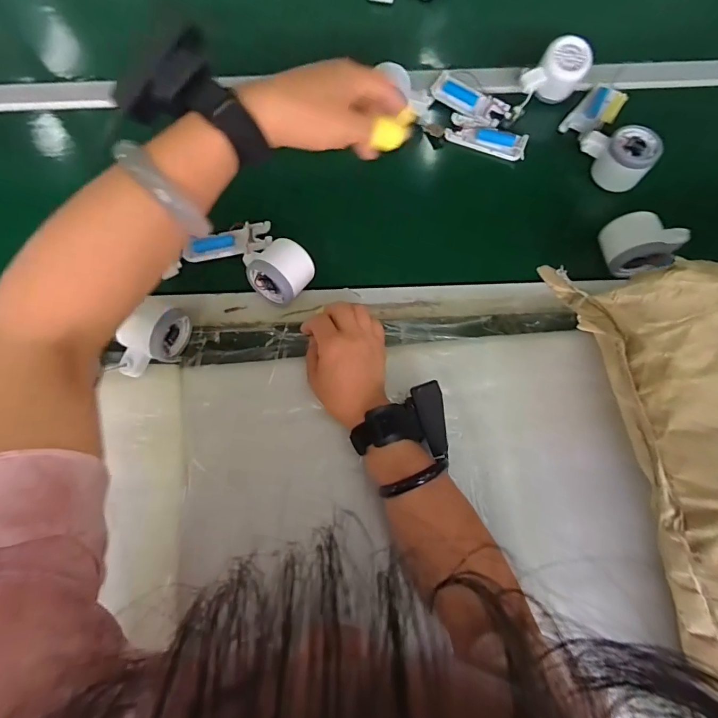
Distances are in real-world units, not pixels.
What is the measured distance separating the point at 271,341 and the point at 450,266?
40.8 cm

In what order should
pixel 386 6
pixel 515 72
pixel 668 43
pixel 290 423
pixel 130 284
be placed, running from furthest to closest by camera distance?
pixel 668 43
pixel 386 6
pixel 515 72
pixel 290 423
pixel 130 284

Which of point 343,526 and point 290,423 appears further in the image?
point 290,423

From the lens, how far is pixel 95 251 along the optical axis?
243 millimetres

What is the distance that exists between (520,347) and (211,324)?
1.138ft

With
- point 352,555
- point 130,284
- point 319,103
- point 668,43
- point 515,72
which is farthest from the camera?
point 668,43

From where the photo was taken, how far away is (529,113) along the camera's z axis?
58.3 centimetres

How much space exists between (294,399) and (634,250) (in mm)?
400

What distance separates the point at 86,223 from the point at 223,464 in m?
0.254

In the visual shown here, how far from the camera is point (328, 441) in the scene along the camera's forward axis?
41.3 cm

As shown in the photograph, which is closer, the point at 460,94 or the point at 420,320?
the point at 420,320

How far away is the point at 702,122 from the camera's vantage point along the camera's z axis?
4.100ft

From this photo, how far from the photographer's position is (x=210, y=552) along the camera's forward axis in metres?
0.363

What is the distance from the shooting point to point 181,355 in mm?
454

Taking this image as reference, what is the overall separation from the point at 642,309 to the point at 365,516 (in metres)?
0.295

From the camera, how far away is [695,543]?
0.946ft

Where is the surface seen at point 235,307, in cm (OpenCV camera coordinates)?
(-14.4, -6.1, 47.1)

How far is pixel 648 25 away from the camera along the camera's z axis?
2.628 ft

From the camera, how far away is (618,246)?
44.6cm

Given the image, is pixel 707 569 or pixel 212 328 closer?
pixel 707 569

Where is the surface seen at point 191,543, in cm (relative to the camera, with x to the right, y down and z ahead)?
(-15.2, 16.7, 36.6)

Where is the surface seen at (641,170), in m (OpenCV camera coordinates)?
(0.338, -0.225, 0.482)

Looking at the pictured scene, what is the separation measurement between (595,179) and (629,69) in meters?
0.158
